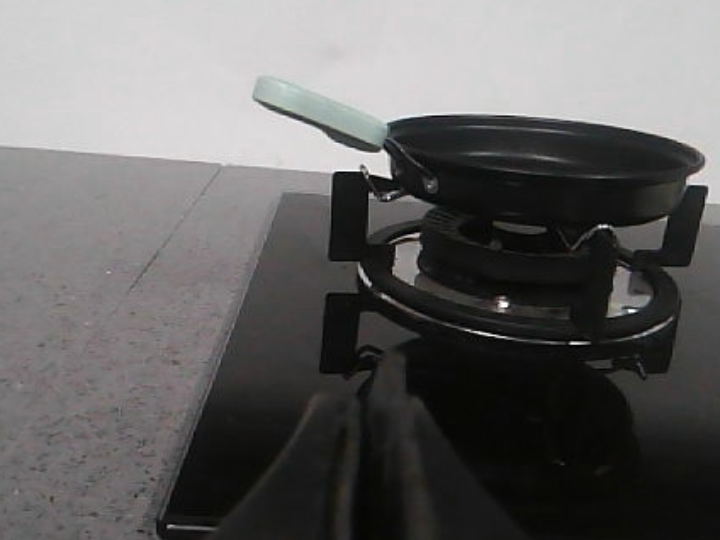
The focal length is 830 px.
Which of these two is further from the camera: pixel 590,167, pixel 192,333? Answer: pixel 590,167
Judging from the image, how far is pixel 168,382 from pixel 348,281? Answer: 14.6 cm
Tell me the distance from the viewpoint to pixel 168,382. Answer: 34.7 cm
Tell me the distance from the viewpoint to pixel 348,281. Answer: 46.7 cm
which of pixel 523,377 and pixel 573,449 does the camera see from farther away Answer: pixel 523,377
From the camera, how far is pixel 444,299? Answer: 41.5 cm
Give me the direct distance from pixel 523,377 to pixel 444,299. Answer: 6.5 cm
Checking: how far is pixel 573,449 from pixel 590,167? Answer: 23.9 cm
